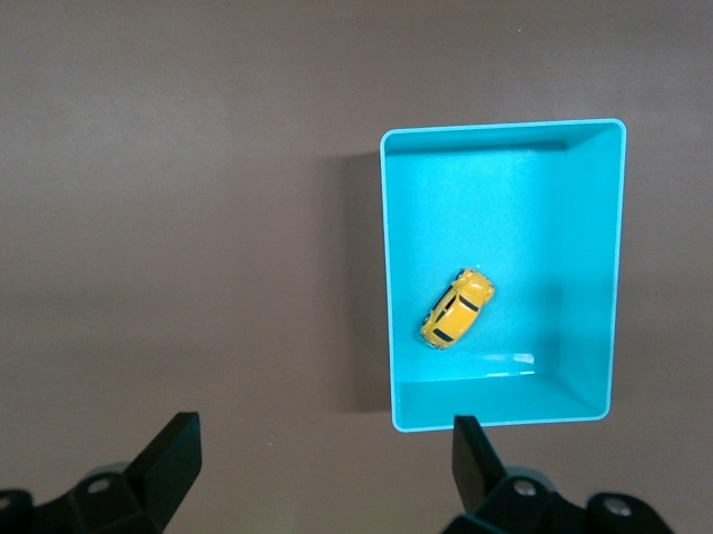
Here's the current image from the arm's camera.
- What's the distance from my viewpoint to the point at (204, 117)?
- 50.3 cm
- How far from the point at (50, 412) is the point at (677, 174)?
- 86.3 cm
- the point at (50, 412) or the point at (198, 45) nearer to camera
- the point at (198, 45)
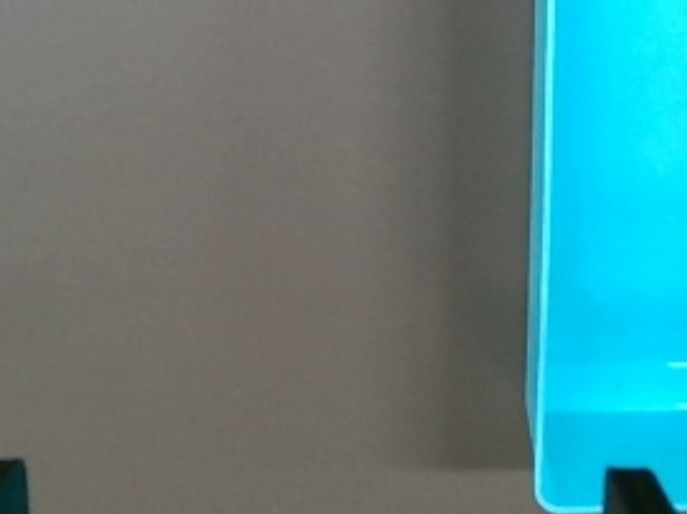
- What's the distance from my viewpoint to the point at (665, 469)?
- 58.3 cm
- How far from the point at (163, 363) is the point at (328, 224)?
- 14.0 cm
